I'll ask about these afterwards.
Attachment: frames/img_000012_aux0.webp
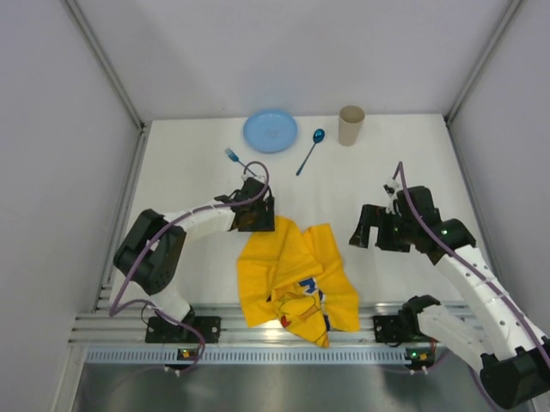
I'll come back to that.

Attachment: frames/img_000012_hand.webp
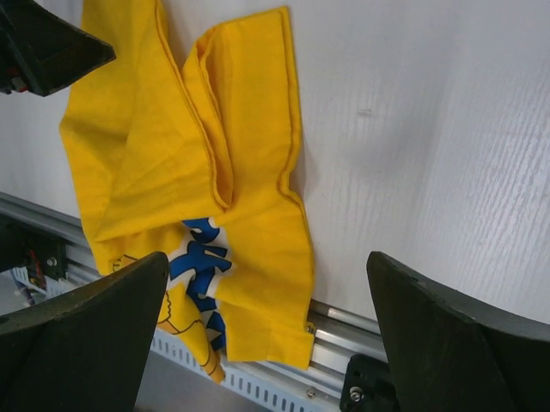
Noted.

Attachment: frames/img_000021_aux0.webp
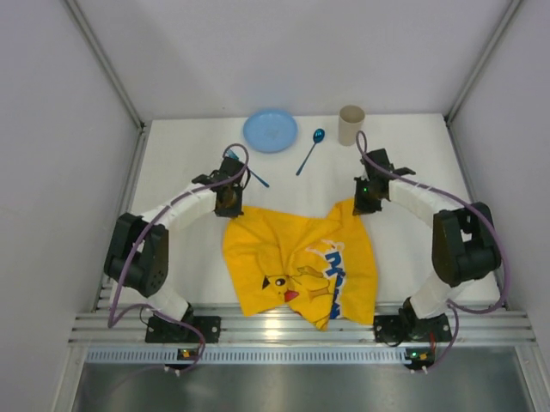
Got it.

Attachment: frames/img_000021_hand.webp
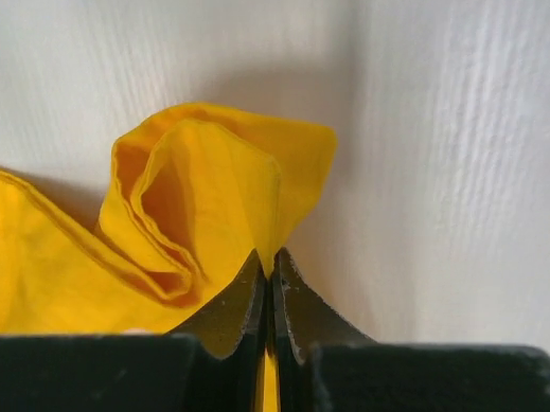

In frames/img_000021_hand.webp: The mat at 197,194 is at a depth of seventeen centimetres.
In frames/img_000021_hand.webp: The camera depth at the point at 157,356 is three centimetres.
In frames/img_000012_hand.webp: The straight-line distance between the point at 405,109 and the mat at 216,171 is sixteen centimetres.
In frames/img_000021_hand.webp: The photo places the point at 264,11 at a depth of fourteen centimetres.
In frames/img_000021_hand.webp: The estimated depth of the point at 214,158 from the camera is sixteen centimetres.
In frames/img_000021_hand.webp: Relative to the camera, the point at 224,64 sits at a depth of fifteen centimetres.
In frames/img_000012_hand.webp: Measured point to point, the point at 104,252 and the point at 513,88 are thirty-eight centimetres apart.
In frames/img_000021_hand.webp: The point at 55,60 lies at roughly seventeen centimetres from the camera.
